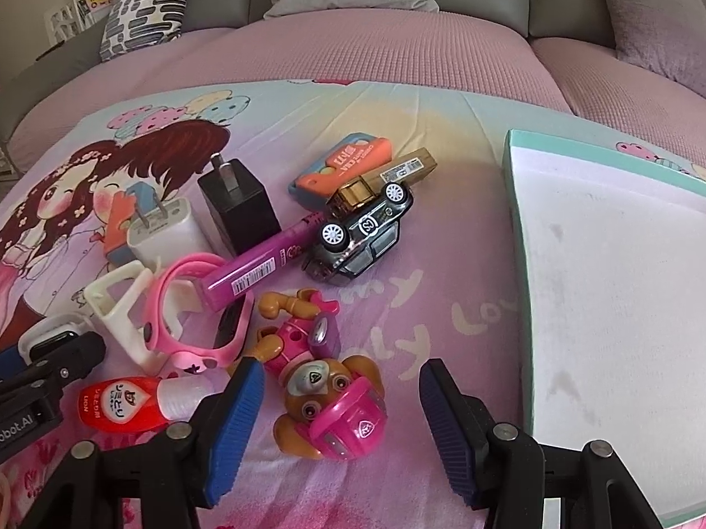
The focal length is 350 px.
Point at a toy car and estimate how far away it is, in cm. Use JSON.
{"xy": [355, 241], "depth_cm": 16.3}
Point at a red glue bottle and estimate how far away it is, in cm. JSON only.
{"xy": [130, 403], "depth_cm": 13.0}
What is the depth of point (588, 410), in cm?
11.7
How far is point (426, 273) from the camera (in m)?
0.177
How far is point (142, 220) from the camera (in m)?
0.174
